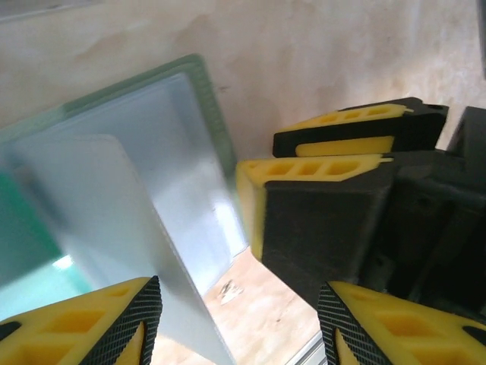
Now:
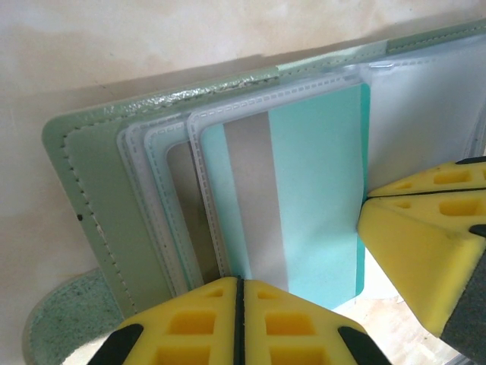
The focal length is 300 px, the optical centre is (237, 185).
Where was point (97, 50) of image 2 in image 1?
out of view
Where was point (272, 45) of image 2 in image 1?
out of view
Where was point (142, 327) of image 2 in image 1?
on the gripper
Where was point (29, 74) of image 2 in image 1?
out of view
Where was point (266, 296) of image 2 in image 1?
on the gripper
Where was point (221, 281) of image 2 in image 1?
on the gripper
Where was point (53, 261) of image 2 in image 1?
out of view
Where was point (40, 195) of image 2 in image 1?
out of view
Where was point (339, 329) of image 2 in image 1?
on the gripper
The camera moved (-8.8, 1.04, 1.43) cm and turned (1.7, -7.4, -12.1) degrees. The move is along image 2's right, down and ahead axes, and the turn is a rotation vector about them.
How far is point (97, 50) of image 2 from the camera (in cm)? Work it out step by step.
Same point in image 1: out of view, so can't triangulate
Depth by eye ~ 6.5 cm
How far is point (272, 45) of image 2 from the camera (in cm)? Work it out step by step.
Same point in image 1: out of view, so can't triangulate
Depth by eye ~ 8.2 cm
